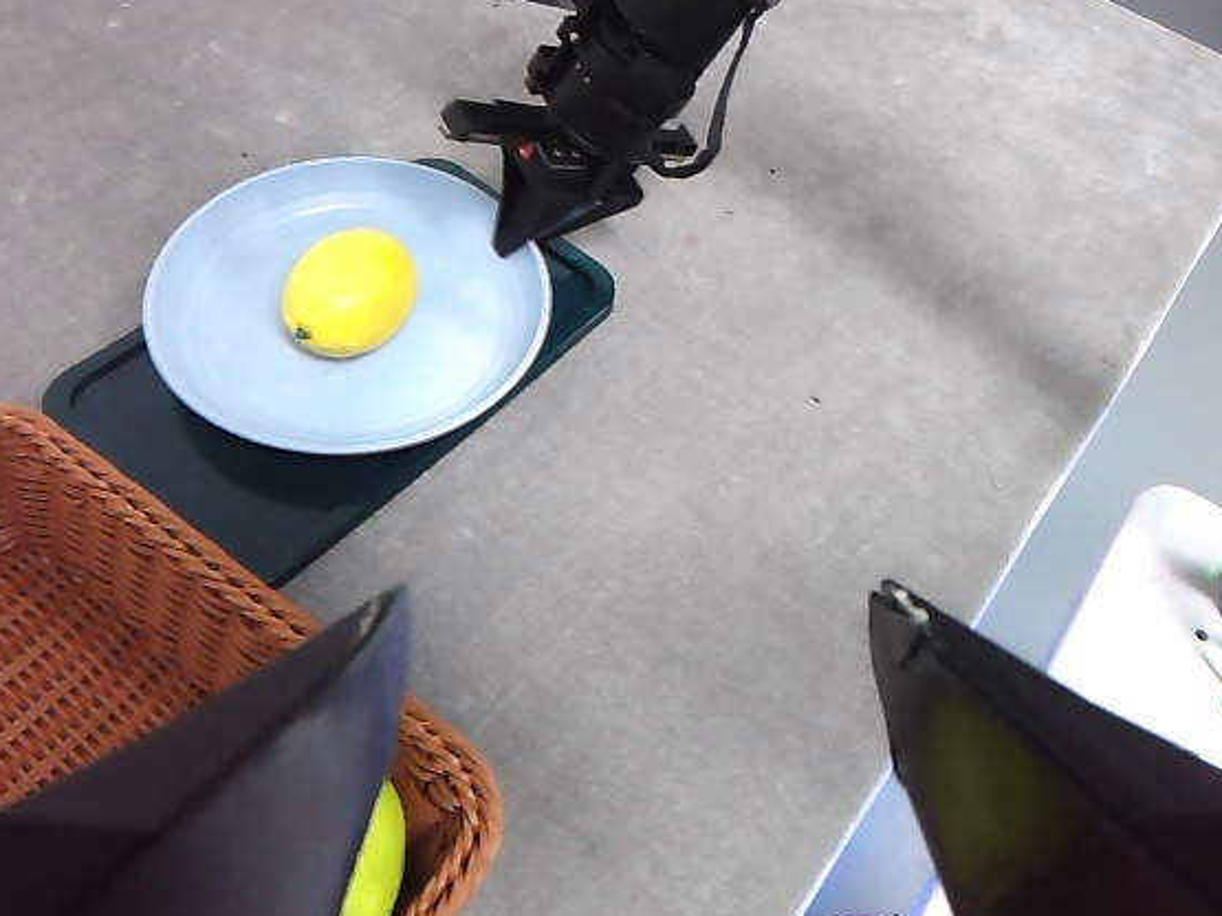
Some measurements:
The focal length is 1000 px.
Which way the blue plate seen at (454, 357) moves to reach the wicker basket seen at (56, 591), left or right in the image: left.
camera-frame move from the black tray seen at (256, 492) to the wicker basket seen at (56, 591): 2.7 inches left, 1.5 inches down and 1.6 inches back
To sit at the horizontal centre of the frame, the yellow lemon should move right.
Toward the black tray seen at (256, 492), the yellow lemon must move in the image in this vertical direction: down.
